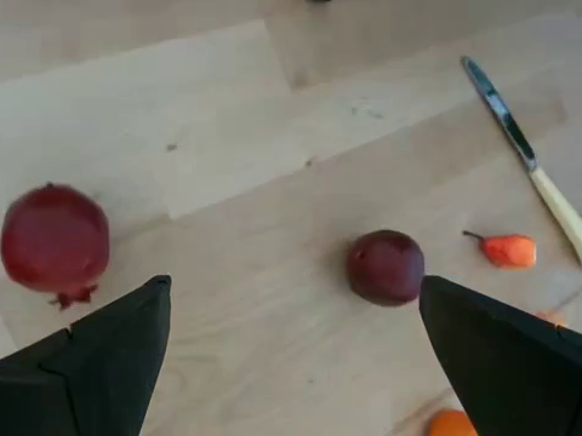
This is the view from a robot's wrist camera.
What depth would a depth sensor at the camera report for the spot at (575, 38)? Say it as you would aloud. three hundred sixty-seven millimetres
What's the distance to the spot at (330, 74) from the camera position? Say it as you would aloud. two hundred fifty-three millimetres
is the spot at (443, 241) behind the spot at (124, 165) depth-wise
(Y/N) Y
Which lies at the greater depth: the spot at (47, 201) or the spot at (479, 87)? the spot at (479, 87)
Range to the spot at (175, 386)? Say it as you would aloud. two hundred four millimetres
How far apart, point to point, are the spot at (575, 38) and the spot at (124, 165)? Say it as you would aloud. three hundred ninety-nine millimetres
